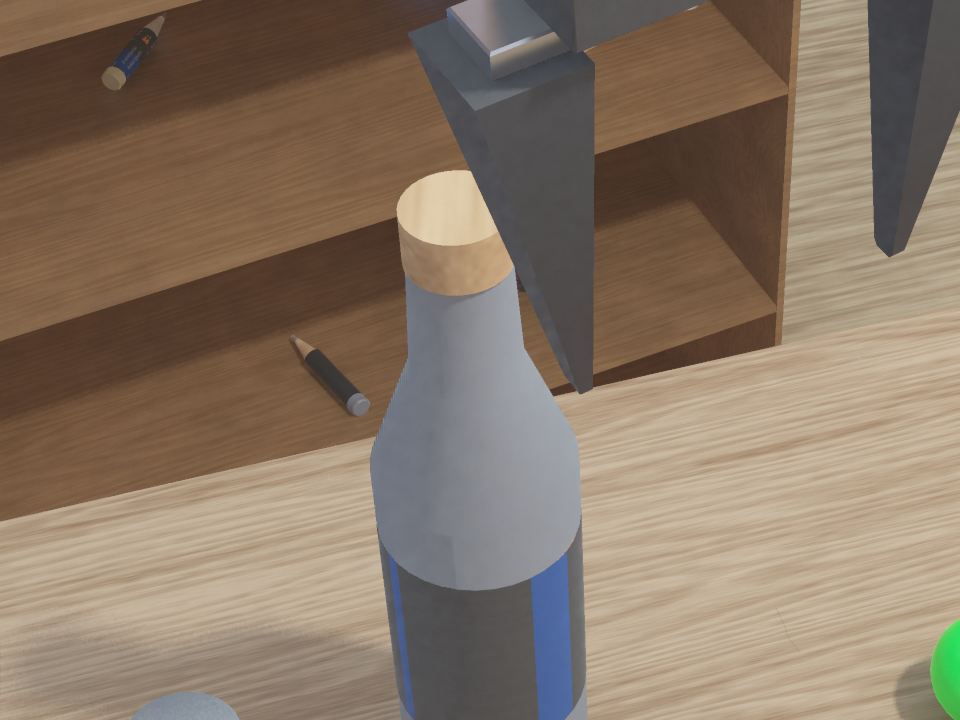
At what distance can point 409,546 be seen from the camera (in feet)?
2.056

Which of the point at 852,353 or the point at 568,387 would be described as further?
the point at 568,387

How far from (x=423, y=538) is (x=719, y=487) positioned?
0.706 ft

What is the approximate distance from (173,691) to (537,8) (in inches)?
17.33

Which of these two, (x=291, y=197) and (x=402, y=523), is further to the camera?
(x=291, y=197)

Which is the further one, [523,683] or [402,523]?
[523,683]

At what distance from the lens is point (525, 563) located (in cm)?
62.6

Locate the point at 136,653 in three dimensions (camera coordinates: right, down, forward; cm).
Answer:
(-11.8, 10.1, 76.7)

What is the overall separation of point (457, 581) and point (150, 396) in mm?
1023

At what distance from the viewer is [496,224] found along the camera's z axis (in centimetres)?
40.5

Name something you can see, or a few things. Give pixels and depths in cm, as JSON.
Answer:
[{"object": "bottle", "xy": [476, 485], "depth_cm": 60.7}]

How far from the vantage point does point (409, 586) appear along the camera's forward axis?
640 mm

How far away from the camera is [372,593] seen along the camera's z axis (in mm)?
781

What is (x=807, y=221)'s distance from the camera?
204.4 cm

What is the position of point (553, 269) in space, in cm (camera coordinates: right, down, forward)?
(1.3, -1.6, 39.9)

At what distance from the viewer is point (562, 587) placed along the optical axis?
646 mm

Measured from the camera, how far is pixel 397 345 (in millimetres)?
1648

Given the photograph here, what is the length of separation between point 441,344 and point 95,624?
0.248m
